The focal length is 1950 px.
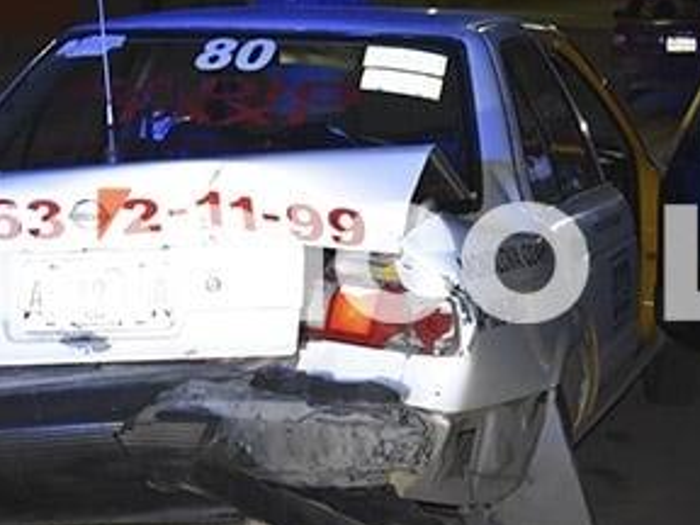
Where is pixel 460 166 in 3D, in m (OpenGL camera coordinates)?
(0.32, 0.28, -5.71)

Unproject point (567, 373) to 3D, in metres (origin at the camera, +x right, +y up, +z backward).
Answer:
(0.62, -0.31, -5.52)

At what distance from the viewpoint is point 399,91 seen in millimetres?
6109

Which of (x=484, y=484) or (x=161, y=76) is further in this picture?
(x=161, y=76)

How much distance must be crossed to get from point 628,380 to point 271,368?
2.36 m

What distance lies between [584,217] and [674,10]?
56.1 feet

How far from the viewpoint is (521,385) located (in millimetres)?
4976

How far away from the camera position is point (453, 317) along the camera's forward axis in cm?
476

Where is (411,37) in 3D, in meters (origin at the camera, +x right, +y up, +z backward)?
(0.19, 0.69, -6.01)

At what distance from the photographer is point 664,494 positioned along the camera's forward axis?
6.96 metres

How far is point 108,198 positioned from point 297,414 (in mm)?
756

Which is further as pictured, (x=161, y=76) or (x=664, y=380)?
(x=664, y=380)

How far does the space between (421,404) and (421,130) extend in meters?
2.02

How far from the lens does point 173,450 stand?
15.4ft

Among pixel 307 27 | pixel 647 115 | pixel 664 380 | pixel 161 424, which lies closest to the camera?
pixel 161 424

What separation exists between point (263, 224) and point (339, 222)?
0.62ft

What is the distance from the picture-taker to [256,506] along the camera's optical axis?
4648 mm

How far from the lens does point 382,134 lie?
6452mm

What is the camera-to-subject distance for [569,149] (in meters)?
6.60

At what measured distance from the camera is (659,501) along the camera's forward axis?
686 centimetres

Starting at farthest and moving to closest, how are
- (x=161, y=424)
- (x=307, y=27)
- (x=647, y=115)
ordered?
(x=647, y=115), (x=307, y=27), (x=161, y=424)

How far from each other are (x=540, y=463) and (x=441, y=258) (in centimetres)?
69

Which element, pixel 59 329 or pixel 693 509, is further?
pixel 693 509
